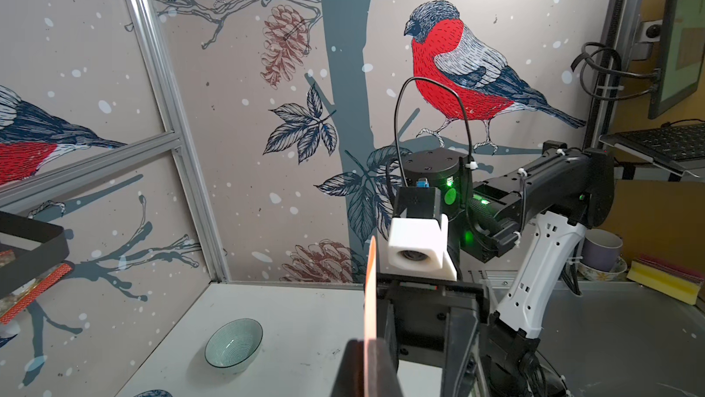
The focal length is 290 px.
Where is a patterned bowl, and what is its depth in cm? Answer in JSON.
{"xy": [233, 347], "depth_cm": 64.6}
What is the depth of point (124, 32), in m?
0.65
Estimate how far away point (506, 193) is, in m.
0.36
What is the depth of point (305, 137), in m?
0.75
